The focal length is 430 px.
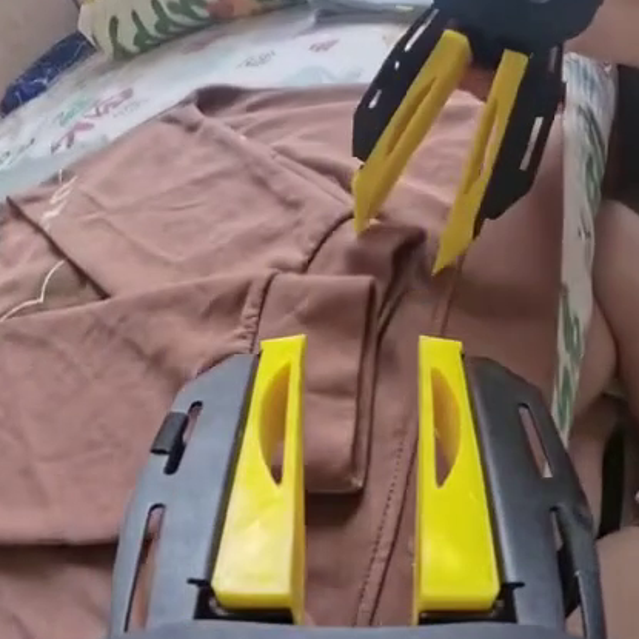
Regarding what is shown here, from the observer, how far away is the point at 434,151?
34.5 cm

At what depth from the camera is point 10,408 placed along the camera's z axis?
361 millimetres

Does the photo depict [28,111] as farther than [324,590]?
Yes

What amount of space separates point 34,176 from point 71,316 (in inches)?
22.91

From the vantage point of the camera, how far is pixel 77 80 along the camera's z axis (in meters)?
1.395

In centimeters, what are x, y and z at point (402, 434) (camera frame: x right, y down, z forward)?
(4.2, 5.9, 21.3)

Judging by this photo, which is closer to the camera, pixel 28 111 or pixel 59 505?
pixel 59 505

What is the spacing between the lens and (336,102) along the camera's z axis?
0.465 metres

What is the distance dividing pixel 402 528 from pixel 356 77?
56.6cm

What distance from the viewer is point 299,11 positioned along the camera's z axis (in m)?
0.904

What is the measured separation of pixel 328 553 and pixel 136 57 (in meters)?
1.567

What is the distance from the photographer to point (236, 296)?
306 mm

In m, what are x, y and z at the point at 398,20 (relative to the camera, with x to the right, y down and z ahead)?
(0.125, -0.524, 0.649)

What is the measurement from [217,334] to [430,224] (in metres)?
0.167

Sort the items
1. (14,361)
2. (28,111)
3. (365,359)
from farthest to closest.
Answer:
(28,111) > (14,361) > (365,359)

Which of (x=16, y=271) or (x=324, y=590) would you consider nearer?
(x=324, y=590)

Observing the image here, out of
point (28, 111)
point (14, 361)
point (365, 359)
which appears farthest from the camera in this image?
point (28, 111)

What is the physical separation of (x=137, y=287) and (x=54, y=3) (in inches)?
106.58

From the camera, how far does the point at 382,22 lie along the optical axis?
673 millimetres

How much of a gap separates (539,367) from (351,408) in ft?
0.350

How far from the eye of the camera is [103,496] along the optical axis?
10.81 inches

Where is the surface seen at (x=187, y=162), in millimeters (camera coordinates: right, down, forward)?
(-155, -180, 474)

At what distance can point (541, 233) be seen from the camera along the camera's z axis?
26.3cm
